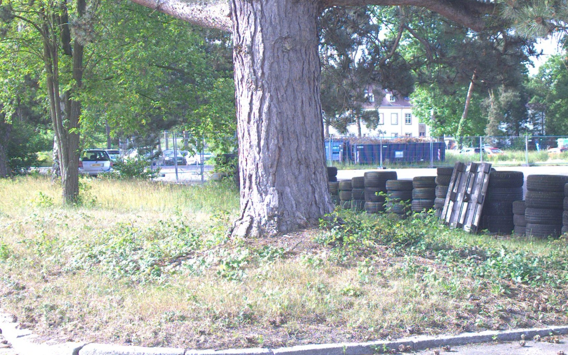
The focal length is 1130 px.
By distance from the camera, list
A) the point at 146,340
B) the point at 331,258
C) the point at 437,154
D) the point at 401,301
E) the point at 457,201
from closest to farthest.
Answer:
the point at 146,340
the point at 401,301
the point at 331,258
the point at 457,201
the point at 437,154

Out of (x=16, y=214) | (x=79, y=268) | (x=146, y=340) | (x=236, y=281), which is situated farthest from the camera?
(x=16, y=214)

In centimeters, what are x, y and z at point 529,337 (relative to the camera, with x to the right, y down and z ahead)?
(183, 119, 846)

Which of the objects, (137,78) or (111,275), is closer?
(111,275)

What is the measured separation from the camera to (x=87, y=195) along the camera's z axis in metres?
22.6

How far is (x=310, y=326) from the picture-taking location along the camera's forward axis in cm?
842

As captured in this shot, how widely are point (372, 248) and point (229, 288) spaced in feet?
7.24

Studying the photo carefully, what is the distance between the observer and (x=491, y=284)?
9446 mm

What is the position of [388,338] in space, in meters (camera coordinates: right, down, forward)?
(0.76, 1.16, 8.21)

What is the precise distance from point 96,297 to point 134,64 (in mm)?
14493

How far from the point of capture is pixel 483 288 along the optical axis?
943 cm

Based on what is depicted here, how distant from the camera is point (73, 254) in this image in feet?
44.7

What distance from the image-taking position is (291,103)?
1157 cm

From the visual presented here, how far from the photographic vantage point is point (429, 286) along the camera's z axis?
9521 mm

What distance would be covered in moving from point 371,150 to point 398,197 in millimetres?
51905

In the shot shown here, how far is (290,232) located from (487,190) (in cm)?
748

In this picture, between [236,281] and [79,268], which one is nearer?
[236,281]

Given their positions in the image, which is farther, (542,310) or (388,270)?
(388,270)

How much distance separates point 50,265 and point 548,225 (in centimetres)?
814

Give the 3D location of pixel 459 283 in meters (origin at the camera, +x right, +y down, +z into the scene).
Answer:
(1.48, 0.89, 9.52)

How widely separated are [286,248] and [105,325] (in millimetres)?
2925

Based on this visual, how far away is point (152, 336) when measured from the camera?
8039mm

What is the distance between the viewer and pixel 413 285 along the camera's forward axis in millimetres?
9524
